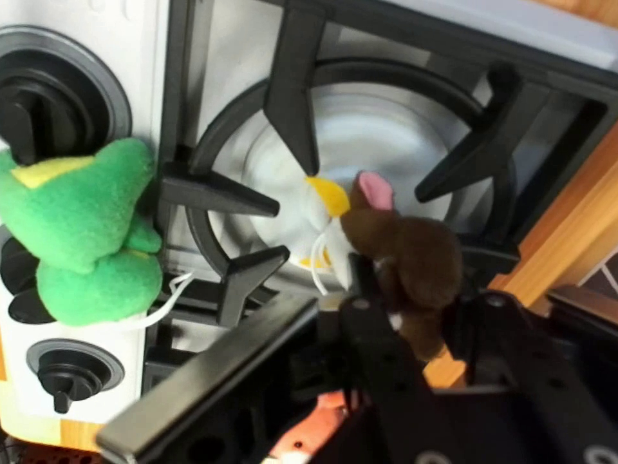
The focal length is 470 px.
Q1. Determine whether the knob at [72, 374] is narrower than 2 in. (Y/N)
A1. Y

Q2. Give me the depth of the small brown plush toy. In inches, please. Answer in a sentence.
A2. The small brown plush toy sits 5.6 in from the camera.

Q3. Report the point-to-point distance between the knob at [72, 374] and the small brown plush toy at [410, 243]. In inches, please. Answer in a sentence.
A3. In the real scene, the knob at [72, 374] and the small brown plush toy at [410, 243] are separated by 7.5 in, point to point.

